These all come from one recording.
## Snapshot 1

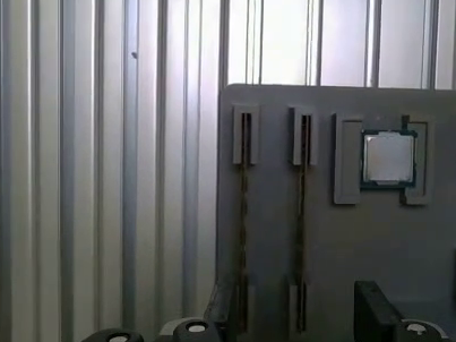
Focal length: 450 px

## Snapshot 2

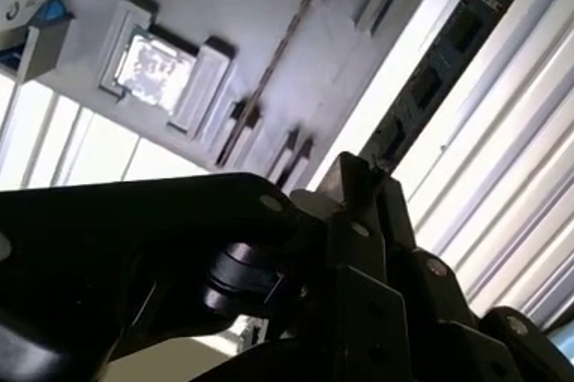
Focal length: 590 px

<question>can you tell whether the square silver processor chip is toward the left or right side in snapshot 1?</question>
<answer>right</answer>
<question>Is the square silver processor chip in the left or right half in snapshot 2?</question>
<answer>left</answer>
